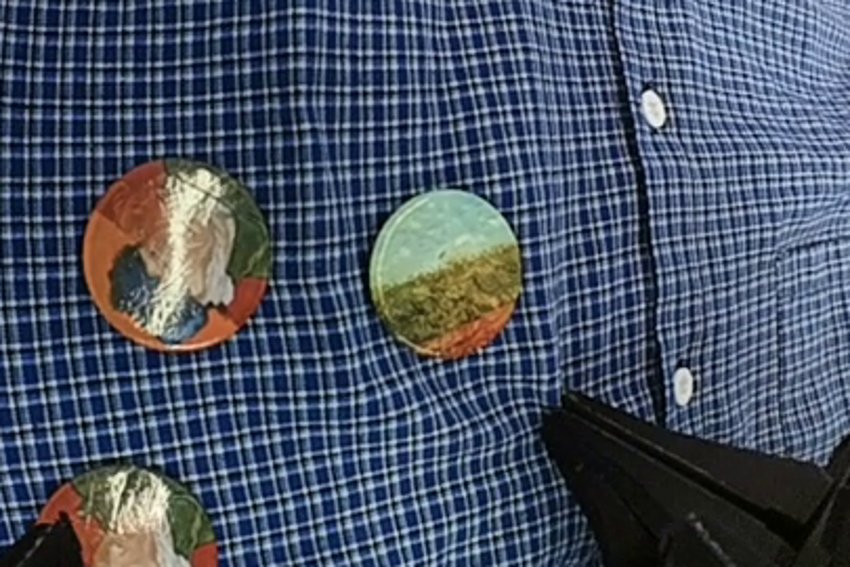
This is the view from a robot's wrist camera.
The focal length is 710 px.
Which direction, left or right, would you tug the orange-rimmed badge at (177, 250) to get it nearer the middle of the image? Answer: right
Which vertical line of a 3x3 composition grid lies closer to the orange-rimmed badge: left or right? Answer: left
